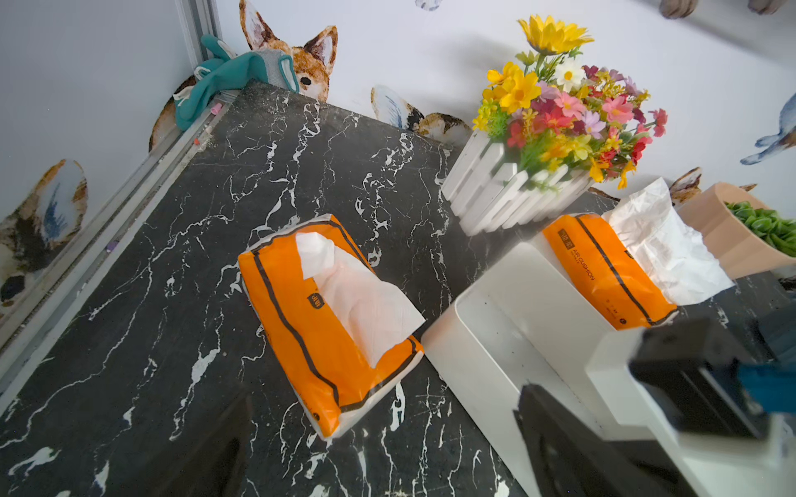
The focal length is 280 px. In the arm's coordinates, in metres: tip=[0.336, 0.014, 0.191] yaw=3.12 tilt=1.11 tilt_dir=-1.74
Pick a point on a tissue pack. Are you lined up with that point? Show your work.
Tissue pack: pixel (338, 387)
Where the gripper would land, going straight down: (335, 428)
Error right in the image ≈ -0.002 m
Error up in the image ≈ 0.025 m
Image right, in the arm's axes = (cos(yaw), sin(yaw)) = (cos(3.12), sin(3.12)) = (-1.000, 0.022)
Image up, in the arm's axes = (-sin(yaw), cos(yaw)) = (-0.022, -1.000)
Move = error right × image right + error up × image up = -0.002 × (-1.000, 0.022) + 0.025 × (-0.022, -1.000) = (0.001, -0.025) m
Target = tip + move = (0.336, 0.014) + (0.001, -0.025) = (0.337, -0.011) m
Distance to move = √(0.001² + (-0.025)²) = 0.025 m
Lined up (within 0.02 m)? 0.025 ≥ 0.02, so no
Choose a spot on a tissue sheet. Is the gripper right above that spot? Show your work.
Tissue sheet: pixel (661, 242)
Where the gripper would land, going straight down: (335, 428)
Error right in the image ≈ 0.356 m
Error up in the image ≈ 0.176 m
Image right, in the arm's axes = (cos(yaw), sin(yaw)) = (cos(3.12), sin(3.12)) = (-1.000, 0.022)
Image up, in the arm's axes = (-sin(yaw), cos(yaw)) = (-0.022, -1.000)
Move = error right × image right + error up × image up = 0.356 × (-1.000, 0.022) + 0.176 × (-0.022, -1.000) = (-0.360, -0.168) m
Target = tip + move = (0.336, 0.014) + (-0.360, -0.168) = (-0.024, -0.154) m
Distance to move = √((-0.360)² + (-0.168)²) = 0.397 m
Lined up (within 0.02 m)? 0.397 ≥ 0.02, so no
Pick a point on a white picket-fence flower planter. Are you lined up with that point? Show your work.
White picket-fence flower planter: pixel (490, 201)
Where the gripper would land, going straight down: (335, 428)
Error right in the image ≈ 0.166 m
Error up in the image ≈ 0.229 m
Image right, in the arm's axes = (cos(yaw), sin(yaw)) = (cos(3.12), sin(3.12)) = (-1.000, 0.022)
Image up, in the arm's axes = (-sin(yaw), cos(yaw)) = (-0.022, -1.000)
Move = error right × image right + error up × image up = 0.166 × (-1.000, 0.022) + 0.229 × (-0.022, -1.000) = (-0.171, -0.225) m
Target = tip + move = (0.336, 0.014) + (-0.171, -0.225) = (0.165, -0.211) m
Distance to move = √((-0.171)² + (-0.225)²) = 0.283 m
Lined up (within 0.02 m)? 0.283 ≥ 0.02, so no
